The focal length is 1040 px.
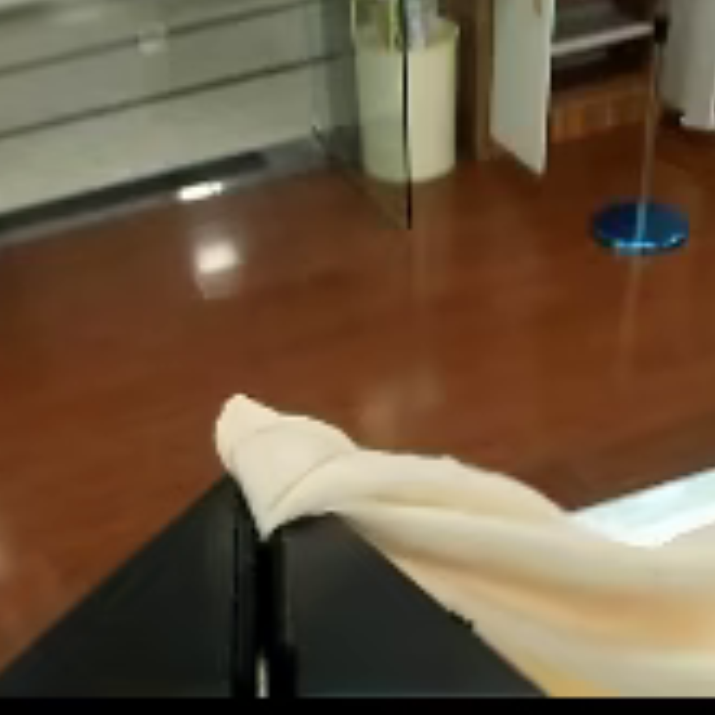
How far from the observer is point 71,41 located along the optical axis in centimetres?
239.9

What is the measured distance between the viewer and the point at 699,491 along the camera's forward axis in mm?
993

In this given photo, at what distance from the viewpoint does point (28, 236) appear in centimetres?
257.3

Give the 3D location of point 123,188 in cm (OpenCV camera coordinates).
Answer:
(-59.9, -43.4, 263.1)

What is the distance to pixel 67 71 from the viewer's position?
2.43 m

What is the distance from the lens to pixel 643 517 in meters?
0.97

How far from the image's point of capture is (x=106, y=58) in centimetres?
245.7

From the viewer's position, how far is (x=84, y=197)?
102.21 inches

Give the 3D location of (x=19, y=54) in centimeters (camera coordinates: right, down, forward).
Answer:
(-78.4, -70.7, 236.3)

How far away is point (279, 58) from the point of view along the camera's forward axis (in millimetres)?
2634

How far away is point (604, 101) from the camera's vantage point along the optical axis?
2764 mm

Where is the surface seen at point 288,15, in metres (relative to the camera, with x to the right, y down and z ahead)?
(-0.172, -0.853, 2.579)
